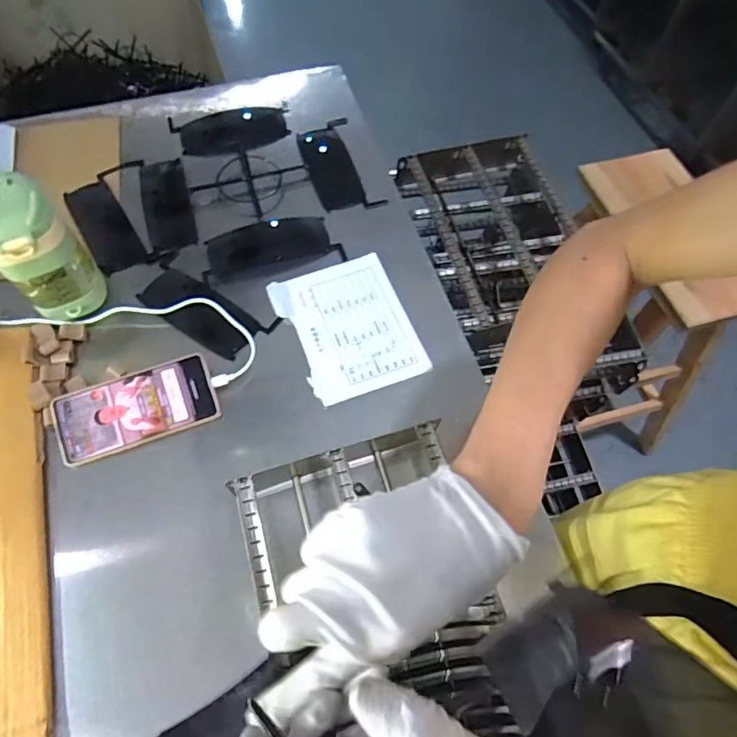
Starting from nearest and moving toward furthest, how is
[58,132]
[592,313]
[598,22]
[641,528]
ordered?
[592,313]
[641,528]
[58,132]
[598,22]

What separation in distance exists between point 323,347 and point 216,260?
10.15 inches

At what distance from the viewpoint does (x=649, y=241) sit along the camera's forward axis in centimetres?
32.0

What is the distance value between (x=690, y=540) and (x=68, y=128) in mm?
904

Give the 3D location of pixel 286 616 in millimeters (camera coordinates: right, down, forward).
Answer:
(-39, 118, 238)

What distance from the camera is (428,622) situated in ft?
0.805

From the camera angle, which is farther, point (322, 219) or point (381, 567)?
point (322, 219)

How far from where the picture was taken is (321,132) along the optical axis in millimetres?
771

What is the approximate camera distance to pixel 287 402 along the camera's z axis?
1.043 meters

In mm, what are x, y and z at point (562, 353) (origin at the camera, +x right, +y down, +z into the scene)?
(117, -9, 313)

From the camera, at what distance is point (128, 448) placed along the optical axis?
51.9 centimetres

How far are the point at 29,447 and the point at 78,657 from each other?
210 mm

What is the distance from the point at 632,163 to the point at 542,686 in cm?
99.5

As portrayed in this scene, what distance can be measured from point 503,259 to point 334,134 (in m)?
0.311

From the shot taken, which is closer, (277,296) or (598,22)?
(277,296)

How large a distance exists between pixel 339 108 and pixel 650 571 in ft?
2.316

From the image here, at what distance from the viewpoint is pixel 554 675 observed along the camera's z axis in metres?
0.227

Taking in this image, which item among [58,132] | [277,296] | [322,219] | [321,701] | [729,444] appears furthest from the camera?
[729,444]

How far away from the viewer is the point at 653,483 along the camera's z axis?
0.432 meters

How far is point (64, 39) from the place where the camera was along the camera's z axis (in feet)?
5.106

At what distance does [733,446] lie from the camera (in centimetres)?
159.6

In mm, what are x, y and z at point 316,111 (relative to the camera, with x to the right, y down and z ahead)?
(-78, -380, 767)
